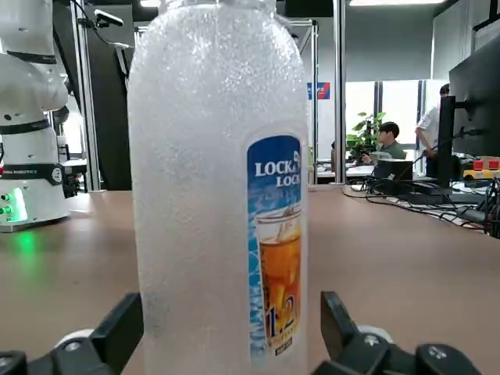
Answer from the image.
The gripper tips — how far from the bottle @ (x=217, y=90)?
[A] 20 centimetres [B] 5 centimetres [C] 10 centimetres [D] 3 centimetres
C
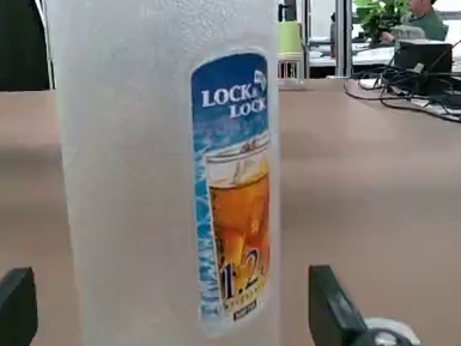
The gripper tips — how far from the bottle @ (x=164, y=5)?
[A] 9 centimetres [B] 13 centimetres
A
